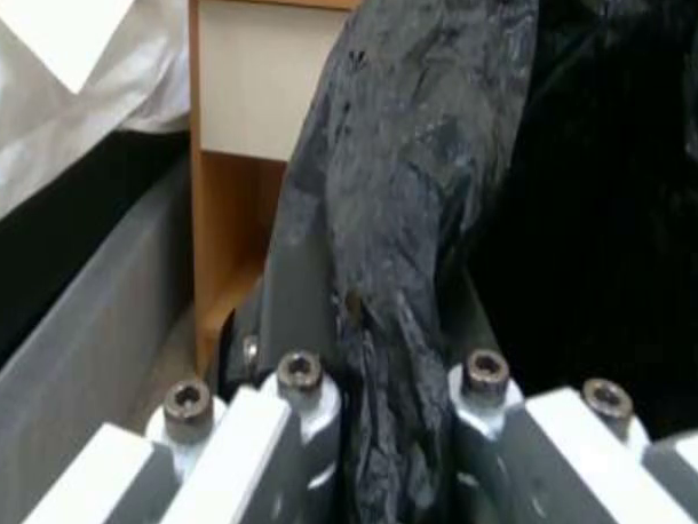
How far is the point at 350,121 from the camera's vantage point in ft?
0.415

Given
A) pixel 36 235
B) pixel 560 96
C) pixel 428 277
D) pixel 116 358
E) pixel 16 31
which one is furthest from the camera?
pixel 116 358

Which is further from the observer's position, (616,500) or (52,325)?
(52,325)

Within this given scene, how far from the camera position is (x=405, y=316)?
10.0 centimetres

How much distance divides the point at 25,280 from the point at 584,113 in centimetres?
53.8

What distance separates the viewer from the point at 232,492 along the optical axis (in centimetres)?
7.3

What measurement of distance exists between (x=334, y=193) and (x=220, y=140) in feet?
2.064

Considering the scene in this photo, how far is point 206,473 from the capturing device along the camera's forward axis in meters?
0.075

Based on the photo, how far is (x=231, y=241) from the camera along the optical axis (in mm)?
918

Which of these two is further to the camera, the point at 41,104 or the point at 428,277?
the point at 41,104

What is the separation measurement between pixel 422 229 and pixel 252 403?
0.041 m

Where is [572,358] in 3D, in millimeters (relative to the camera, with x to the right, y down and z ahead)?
(87, 28, 226)

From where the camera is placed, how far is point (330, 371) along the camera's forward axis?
100 millimetres

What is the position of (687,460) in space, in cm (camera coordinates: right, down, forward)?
(4.6, 2.0, 7.9)

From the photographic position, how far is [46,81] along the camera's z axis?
1.400 ft

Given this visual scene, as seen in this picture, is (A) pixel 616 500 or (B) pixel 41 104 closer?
(A) pixel 616 500

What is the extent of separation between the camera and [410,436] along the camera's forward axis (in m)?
0.094

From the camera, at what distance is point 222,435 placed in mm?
81

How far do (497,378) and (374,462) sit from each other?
23mm

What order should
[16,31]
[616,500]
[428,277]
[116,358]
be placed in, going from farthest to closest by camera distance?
[116,358]
[16,31]
[428,277]
[616,500]

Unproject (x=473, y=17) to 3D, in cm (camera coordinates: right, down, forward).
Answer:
(2.9, -4.3, 13.1)

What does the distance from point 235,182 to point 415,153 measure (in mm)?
822

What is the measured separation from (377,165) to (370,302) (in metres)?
0.025
